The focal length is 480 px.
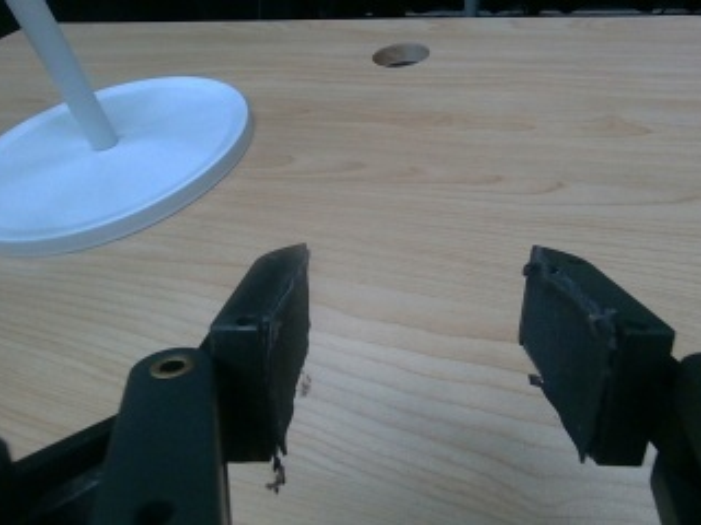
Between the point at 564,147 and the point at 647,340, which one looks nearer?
the point at 647,340

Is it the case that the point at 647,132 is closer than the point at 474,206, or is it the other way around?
the point at 474,206

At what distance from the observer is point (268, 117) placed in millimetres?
366

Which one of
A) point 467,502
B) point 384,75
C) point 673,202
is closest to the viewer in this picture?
point 467,502

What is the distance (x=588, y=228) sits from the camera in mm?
233

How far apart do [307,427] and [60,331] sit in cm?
14.1

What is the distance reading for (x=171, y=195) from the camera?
11.42 inches

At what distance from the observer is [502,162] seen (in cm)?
28.0

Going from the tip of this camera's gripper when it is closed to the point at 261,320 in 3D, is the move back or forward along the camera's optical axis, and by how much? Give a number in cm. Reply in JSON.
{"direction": "back", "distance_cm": 3.9}

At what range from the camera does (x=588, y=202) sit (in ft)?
0.804

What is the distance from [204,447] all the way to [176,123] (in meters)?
0.345

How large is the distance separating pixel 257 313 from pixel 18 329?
0.230 metres

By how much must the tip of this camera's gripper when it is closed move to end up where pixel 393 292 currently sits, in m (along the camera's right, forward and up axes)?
(0.007, 0.111, -0.007)

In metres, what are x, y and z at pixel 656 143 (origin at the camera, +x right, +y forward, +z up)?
(0.180, 0.271, 0.070)

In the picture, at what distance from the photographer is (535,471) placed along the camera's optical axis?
15.8 centimetres

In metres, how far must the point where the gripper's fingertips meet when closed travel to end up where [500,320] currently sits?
0.106

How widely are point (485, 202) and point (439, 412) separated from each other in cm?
12.6

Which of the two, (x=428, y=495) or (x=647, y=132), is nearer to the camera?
(x=428, y=495)

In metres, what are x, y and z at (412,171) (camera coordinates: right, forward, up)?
(0.038, 0.288, 0.055)

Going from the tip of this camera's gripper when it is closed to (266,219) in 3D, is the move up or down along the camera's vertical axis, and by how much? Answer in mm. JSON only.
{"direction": "up", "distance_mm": 31}

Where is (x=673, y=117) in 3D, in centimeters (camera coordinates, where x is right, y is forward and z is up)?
(20.2, 28.7, 9.1)

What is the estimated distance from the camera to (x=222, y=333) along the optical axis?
0.237 ft

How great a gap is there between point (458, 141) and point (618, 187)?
9.9 cm

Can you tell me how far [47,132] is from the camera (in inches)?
14.98

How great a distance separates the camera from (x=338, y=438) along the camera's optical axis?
178mm

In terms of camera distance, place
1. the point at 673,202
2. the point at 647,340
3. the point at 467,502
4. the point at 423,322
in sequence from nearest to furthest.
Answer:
the point at 647,340 < the point at 467,502 < the point at 423,322 < the point at 673,202

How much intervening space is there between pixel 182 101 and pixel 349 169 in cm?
17.1
